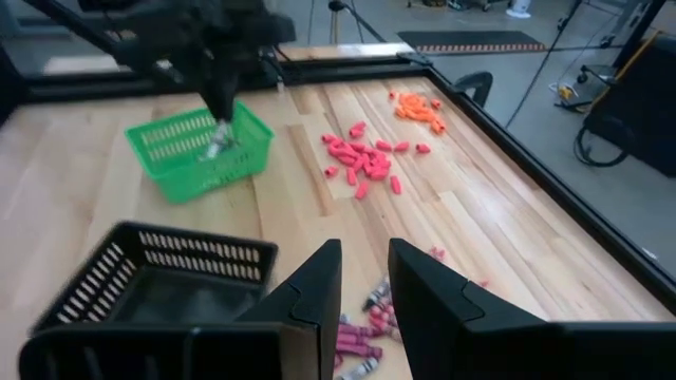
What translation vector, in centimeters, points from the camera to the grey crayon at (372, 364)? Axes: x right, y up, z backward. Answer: (3.0, -14.5, -28.8)
